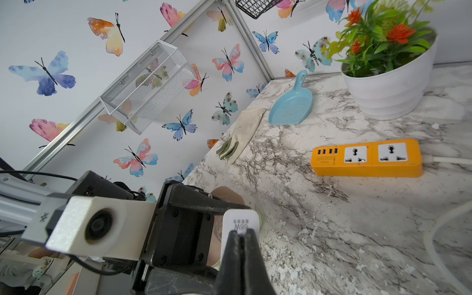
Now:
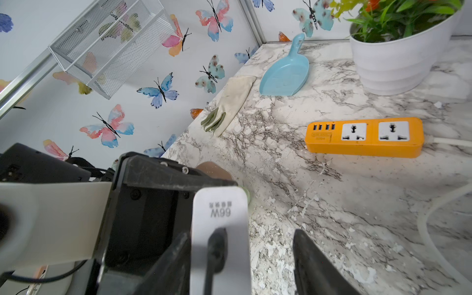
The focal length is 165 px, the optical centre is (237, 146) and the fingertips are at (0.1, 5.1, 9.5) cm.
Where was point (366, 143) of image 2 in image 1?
[368, 164]
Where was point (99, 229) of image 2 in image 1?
[146, 237]
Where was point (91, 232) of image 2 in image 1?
[139, 239]
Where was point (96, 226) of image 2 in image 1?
[143, 235]
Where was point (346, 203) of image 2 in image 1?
[354, 224]
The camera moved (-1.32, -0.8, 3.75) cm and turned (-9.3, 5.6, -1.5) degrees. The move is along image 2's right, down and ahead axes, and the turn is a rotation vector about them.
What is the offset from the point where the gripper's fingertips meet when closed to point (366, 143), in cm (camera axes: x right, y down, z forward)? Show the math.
Match in image 1: (368, 164)
Lens distortion: small
Without the rotation = (368, 164) rotated by (9.3, -5.6, 1.5) degrees = (343, 140)
Shift in x = 343 - 366 = -23 px
Pixels from centre = 343 - 237 = 106 px
Depth = (focal length * move right - pixels from centre * move ahead) / shift = (165 * (-1.32) - 106 * 3.75) / (-23) = (-217.8 - 397.5) / (-23) = -615.3 / (-23) = 26.8 cm
Right of the camera = (x - centre x) * depth / focal length = (366 - 237) * 26.8 / 165 = 21.0 cm
Down from the camera = (y - centre y) * depth / focal length = (143 - 146) * 26.8 / 165 = -0.5 cm
From the fingertips = (right, down, depth) - fingertips = (21.0, -0.5, 26.8) - (0.1, 5.1, 9.5) = (20.9, -5.6, 17.3) cm
Between the fingers? no
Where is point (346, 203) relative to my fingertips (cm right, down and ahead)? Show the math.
Match in image 1: (354, 224)
Lens distortion: small
Without the rotation = (354, 224) rotated by (9.3, -5.6, 1.5) degrees = (324, 192)
Shift in x = 324 - 346 = -22 px
Pixels from centre = 324 - 237 = 87 px
Depth = (focal length * move right - pixels from centre * move ahead) / shift = (165 * (-1.32) - 87 * 3.75) / (-22) = (-217.8 - 326.25) / (-22) = -544.05 / (-22) = 24.7 cm
Right of the camera ≈ 16.4 cm
Down from the camera ≈ 8.0 cm
From the fingertips = (right, down, depth) - fingertips = (16.4, 8.0, 24.7) - (0.1, 5.1, 9.5) = (16.3, 2.9, 15.2) cm
Between the fingers? no
